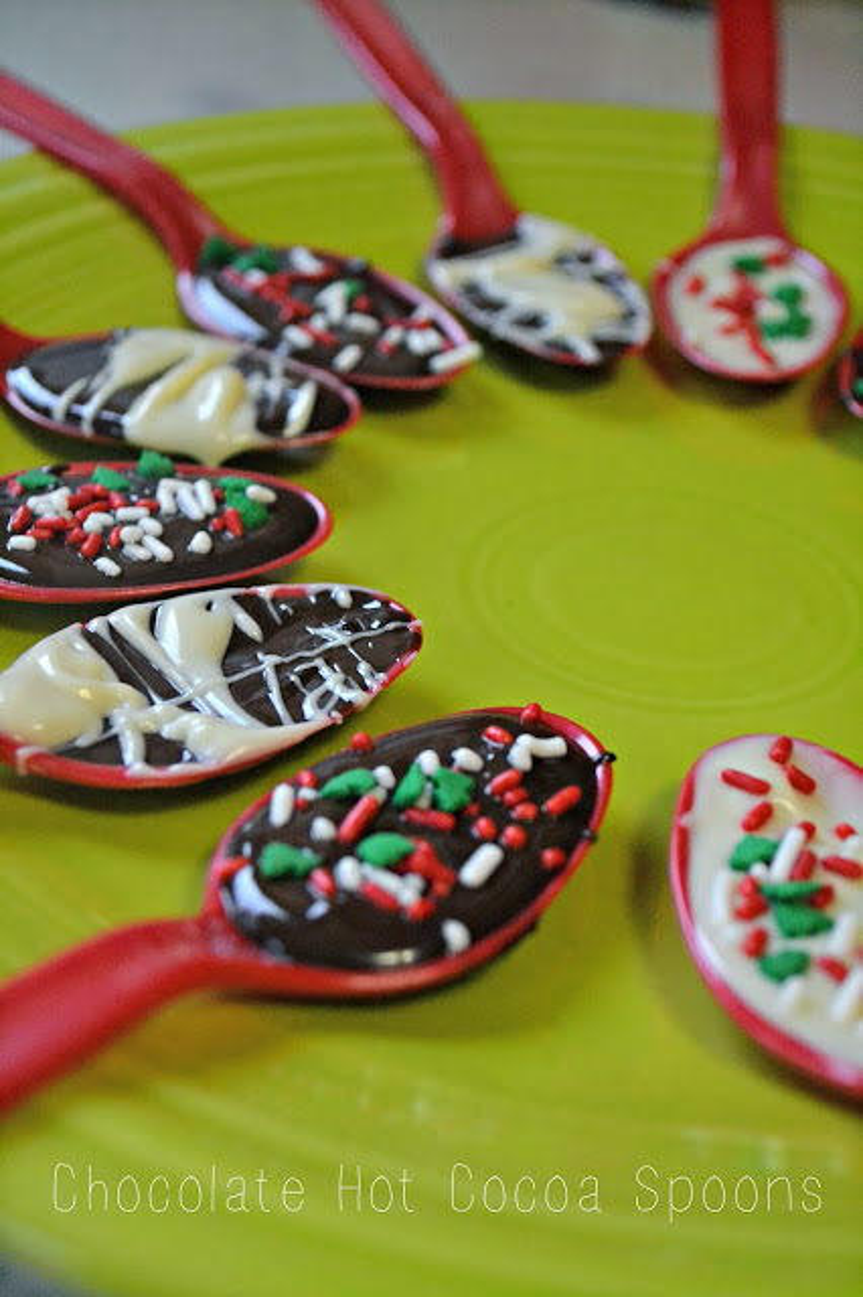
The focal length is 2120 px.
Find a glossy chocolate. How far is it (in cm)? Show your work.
Position in the image: (442, 825)
Edge pixels: (227, 910), (608, 756)
Span in pixels = √((608 − 227)² + (910 − 756)²) = 411 px
Real span ≈ 5.3 cm
Distance from the camera = focal length × real span ÷ span in pixels = 2120 × 5.3 ÷ 411 = 27.3 cm
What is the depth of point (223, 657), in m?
0.300
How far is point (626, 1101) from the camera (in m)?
0.255
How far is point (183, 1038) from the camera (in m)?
0.254
